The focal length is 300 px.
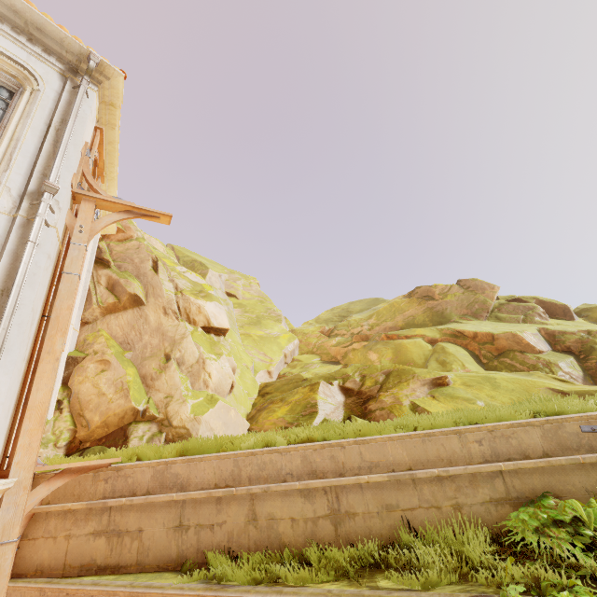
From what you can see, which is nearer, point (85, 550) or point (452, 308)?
point (85, 550)

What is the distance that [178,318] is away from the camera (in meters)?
9.98

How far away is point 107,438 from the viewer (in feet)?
26.0

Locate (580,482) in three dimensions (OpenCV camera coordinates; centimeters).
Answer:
(405, 265, 429)

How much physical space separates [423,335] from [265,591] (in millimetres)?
11713

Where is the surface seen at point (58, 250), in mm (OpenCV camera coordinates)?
(-4533, -907, 5633)

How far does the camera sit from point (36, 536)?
5.31 meters

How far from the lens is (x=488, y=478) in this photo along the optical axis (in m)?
4.50

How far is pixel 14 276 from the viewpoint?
15.0ft

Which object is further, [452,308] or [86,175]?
[452,308]

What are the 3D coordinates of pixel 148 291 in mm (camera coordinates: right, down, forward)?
(-5306, -248, 10578)

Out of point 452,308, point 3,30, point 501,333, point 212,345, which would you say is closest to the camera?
point 3,30

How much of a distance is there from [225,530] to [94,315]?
8132mm

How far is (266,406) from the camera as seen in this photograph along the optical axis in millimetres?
9734

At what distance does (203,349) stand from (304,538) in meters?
6.50

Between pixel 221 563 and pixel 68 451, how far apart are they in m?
5.88

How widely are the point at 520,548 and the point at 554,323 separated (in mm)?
13927

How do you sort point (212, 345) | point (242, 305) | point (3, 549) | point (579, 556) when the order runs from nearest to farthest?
point (579, 556) < point (3, 549) < point (212, 345) < point (242, 305)

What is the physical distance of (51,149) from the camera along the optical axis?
5.65 meters

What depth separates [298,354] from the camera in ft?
57.2

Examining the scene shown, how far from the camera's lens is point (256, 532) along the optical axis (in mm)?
4750

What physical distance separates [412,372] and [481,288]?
409 inches

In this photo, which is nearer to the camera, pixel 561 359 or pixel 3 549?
pixel 3 549
